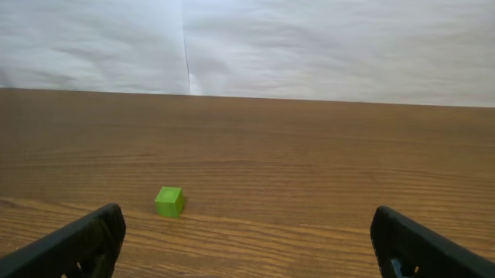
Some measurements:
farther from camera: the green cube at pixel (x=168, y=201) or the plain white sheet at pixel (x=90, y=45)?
The plain white sheet.
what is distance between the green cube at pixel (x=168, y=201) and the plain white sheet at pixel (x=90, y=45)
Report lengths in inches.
21.2 inches.
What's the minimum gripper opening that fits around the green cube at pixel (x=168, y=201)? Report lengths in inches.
1.4 inches.
